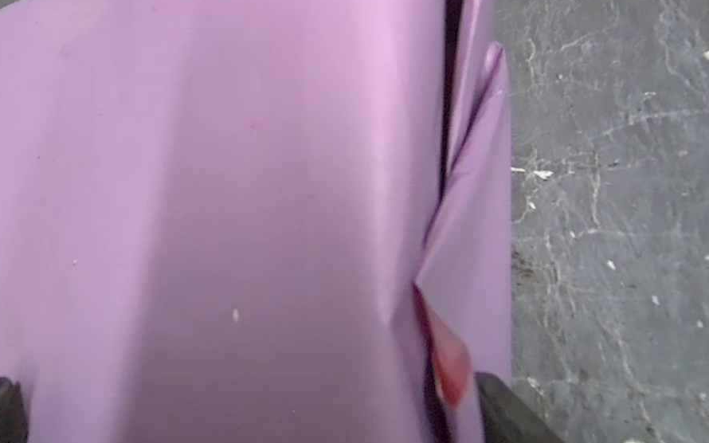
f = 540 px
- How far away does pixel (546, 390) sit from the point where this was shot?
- Pixel (546, 390) sits about 13.8 cm away.
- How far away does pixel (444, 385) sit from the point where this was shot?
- Pixel (444, 385) sits about 7.6 cm away.
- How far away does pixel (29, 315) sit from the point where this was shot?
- Pixel (29, 315) sits about 9.7 cm away.
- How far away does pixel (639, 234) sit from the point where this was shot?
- Pixel (639, 234) sits about 13.7 cm away.
